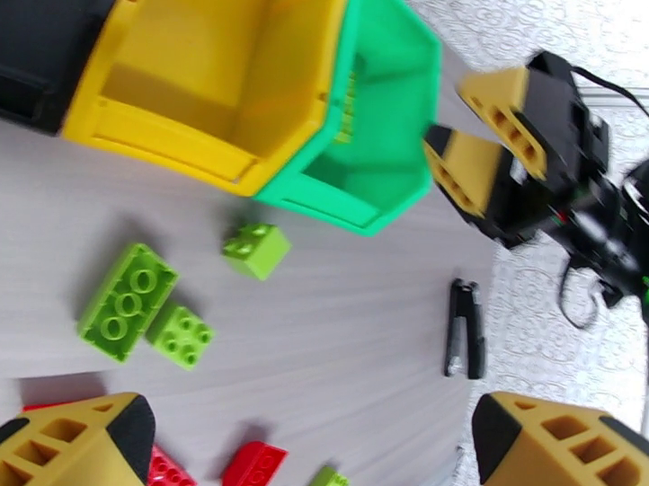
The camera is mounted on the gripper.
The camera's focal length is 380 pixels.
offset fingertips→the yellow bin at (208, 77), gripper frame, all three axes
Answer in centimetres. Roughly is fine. 6 centimeters to the left, 8 centimeters up and 20 centimeters forward.
